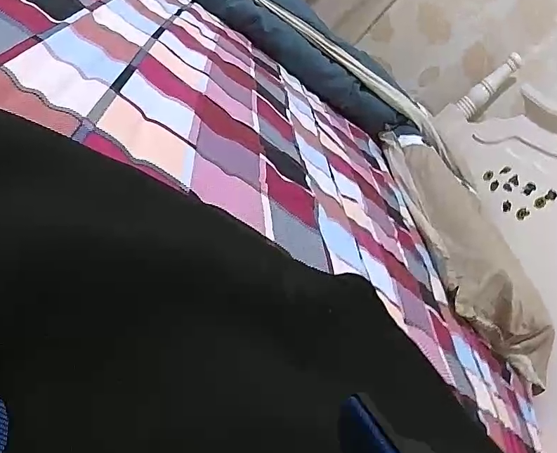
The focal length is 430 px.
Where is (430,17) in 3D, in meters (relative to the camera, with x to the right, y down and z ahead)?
(0.655, -0.834, 1.520)

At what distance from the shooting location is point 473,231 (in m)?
0.674

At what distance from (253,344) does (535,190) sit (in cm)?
115.1

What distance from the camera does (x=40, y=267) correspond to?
0.370 ft

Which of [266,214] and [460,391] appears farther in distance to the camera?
[460,391]

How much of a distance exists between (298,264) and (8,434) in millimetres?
175

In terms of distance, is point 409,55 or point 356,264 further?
point 409,55

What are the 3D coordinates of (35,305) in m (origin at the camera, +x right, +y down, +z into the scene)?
(-0.069, 0.022, 0.107)

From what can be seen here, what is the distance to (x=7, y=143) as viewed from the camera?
0.128m

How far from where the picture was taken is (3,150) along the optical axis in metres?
0.125

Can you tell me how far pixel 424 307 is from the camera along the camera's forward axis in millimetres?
499

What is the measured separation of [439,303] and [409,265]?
0.244 feet

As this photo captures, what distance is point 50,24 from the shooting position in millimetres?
268

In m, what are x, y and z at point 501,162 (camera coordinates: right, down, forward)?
(0.699, -0.211, 1.197)

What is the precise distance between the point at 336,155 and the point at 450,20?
1.274 m

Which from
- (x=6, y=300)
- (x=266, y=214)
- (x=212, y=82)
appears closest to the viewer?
(x=6, y=300)

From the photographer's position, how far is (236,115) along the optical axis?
42.6 cm

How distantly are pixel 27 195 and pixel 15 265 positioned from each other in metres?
0.029

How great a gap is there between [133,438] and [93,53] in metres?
0.283

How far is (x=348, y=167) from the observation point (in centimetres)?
65.3

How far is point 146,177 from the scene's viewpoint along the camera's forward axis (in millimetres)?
179

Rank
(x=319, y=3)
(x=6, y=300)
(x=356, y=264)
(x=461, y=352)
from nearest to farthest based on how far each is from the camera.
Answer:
1. (x=6, y=300)
2. (x=356, y=264)
3. (x=461, y=352)
4. (x=319, y=3)

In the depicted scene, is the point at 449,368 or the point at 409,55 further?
the point at 409,55
